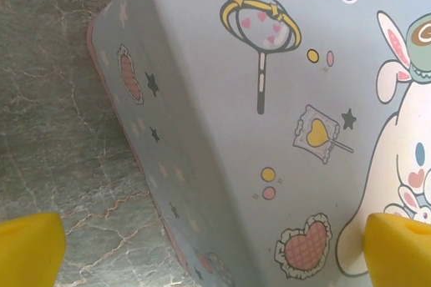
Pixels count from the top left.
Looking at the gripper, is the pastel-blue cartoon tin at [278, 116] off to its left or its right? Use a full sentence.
To bring the tool in line with the pastel-blue cartoon tin at [278, 116], nudge it right.
